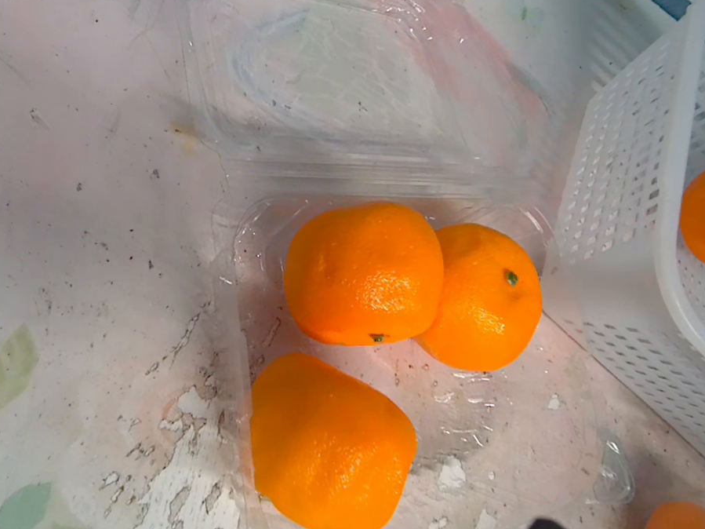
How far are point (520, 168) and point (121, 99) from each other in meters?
0.287

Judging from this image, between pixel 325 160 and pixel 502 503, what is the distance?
0.709ft

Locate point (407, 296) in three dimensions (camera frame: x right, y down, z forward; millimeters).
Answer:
(22, 13, 244)

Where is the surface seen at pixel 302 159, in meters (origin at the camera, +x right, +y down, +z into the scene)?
(-0.031, -0.056, 0.301)

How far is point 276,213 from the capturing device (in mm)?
285

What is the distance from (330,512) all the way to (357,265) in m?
0.091

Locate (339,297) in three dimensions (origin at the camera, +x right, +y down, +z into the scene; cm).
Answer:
(-0.8, 1.3, 23.6)

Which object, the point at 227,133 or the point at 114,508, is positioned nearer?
the point at 114,508

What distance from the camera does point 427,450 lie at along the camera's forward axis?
31.6 cm

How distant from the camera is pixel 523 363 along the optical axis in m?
0.373

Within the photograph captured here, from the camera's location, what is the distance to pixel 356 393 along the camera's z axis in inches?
8.59

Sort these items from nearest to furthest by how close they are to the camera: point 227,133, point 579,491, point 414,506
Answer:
point 227,133, point 414,506, point 579,491

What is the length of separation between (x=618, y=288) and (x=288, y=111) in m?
0.216

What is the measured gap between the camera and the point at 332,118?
319mm

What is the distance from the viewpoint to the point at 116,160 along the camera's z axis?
23.8 cm

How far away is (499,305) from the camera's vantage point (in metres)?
0.282

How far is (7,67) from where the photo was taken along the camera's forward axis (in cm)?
21.6

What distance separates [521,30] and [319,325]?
0.323 m

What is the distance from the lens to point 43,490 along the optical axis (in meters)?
0.202

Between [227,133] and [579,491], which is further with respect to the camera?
[579,491]

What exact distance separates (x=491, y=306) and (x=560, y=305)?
0.125 meters

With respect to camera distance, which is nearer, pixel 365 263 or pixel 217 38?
pixel 365 263

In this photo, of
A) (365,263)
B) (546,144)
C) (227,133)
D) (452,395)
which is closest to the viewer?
(365,263)
